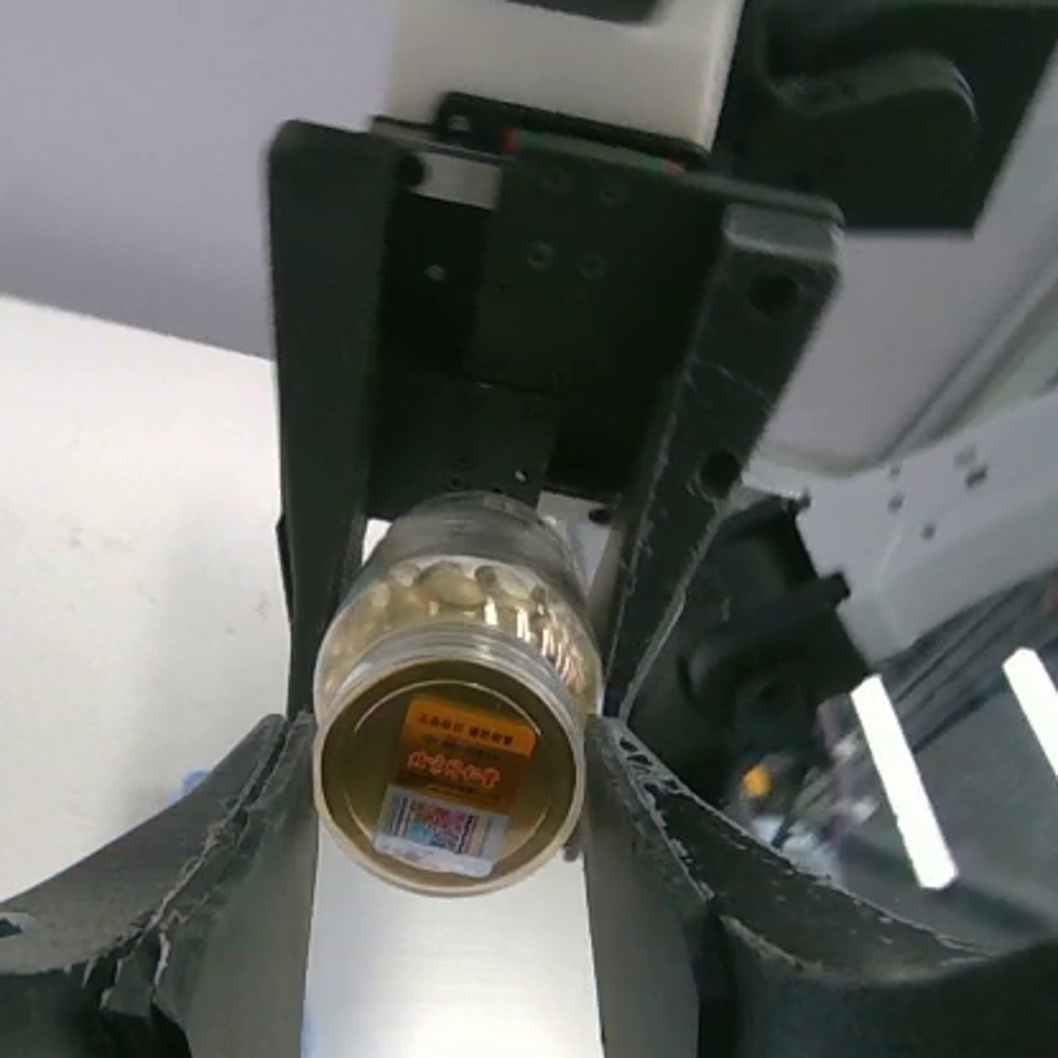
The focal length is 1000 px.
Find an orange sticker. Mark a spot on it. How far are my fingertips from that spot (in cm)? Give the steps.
Where the fingertips would meet: at (455, 743), depth ≈ 14.9 cm
Orange sticker: at (462, 753), depth ≈ 14.2 cm
Ahead = object depth - fingertip depth = 14.2 - 14.9 = -0.7 cm
Right of the fingertips ≈ 0.1 cm
Down from the fingertips ≈ 0.1 cm
Total distance = sqrt(ahead^2 + right^2 + down^2) = sqrt((-0.7)^2 + 0.1^2 + 0.1^2) = 0.7 cm
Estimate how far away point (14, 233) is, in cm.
58.9
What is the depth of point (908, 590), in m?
0.382
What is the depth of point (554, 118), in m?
0.176
